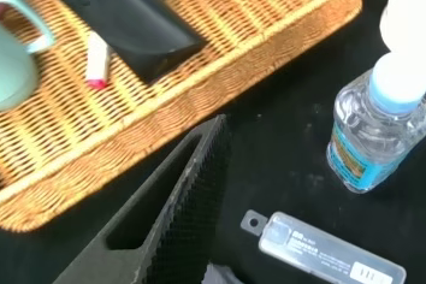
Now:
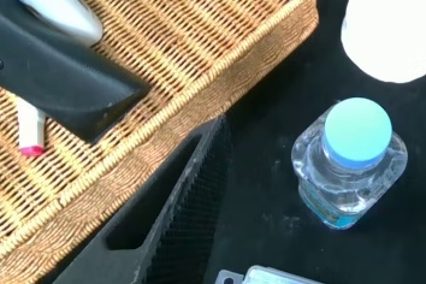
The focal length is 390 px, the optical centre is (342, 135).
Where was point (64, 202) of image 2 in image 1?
[126, 125]
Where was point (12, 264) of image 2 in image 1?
[70, 174]
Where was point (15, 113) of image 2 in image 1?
[84, 50]
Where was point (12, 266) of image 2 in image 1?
[70, 176]
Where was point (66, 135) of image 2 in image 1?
[127, 75]
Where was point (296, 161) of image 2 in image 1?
[338, 108]
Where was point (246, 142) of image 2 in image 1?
[283, 105]
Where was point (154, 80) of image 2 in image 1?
[209, 38]
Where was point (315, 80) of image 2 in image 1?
[352, 59]
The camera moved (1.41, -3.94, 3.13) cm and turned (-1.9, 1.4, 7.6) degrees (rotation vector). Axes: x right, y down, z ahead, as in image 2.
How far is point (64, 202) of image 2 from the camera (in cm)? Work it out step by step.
Match in image 1: (126, 125)
Lens distortion: small
Corrected for the turn = (126, 125) rotated by (1.9, -1.4, -7.6) degrees = (113, 142)
Parallax in y = 142 - 202 = -60 px
Pixels from centre = 142 - 135 = 7 px
Depth = (focal length · move down - pixels from centre · move ahead) / parallax = (390 · (-3.94) - 7 · 3.13) / (-60) = (-1536.6 - 21.91) / (-60) = -1558.51 / (-60) = 26.0 cm
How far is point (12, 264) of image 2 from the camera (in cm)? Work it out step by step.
Match in image 1: (70, 174)
Lens distortion: too large to triangulate
Depth by eye ≈ 25.8 cm
